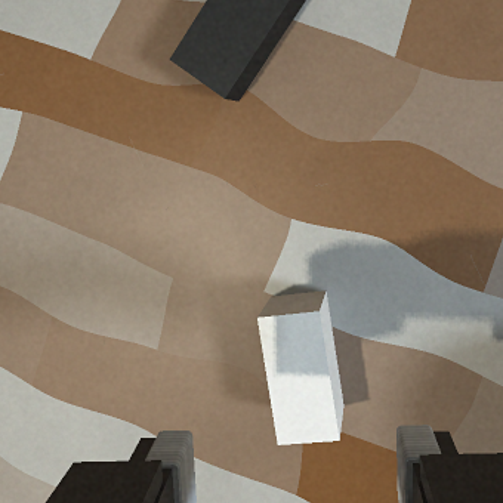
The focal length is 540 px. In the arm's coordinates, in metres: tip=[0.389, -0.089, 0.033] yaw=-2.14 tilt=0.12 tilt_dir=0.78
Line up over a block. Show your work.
Block: at (302, 367)
Spot straight below the gripper: (318, 369)
Offset right in the picture ~ -0.008 m
Offset up in the picture ~ 0.001 m
Picture right, in the arm's axes = (cos(yaw), sin(yaw)) = (cos(-2.14), sin(-2.14)) = (-0.539, -0.842)
Picture up, in the arm's axes = (-sin(yaw), cos(yaw)) = (0.842, -0.539)
Move = offset right * picture right + offset up * picture up = -0.008 * (-0.539, -0.842) + 0.001 * (0.842, -0.539) = (0.005, 0.006) m
Goal = tip + move = (0.389, -0.089) + (0.005, 0.006) = (0.394, -0.083) m
Distance to move = sqrt(0.005**2 + 0.006**2) = 0.008 m
Already lined up (within 0.02 m)? 0.008 < 0.02, so yes
